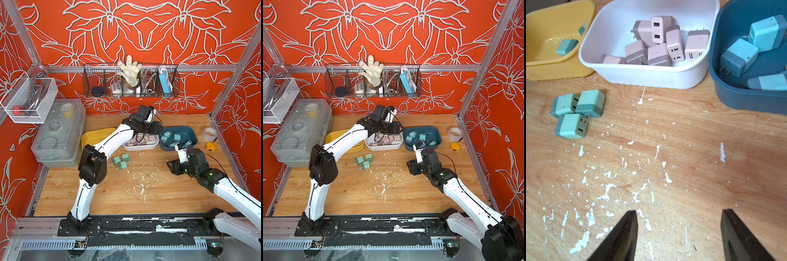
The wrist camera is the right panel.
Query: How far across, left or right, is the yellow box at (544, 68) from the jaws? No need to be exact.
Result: 29 centimetres to the left
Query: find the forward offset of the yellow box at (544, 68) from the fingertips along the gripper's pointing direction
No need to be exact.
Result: 28 centimetres
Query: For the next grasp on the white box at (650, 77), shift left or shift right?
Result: left
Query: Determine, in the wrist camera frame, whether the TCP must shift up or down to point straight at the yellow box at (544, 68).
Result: up
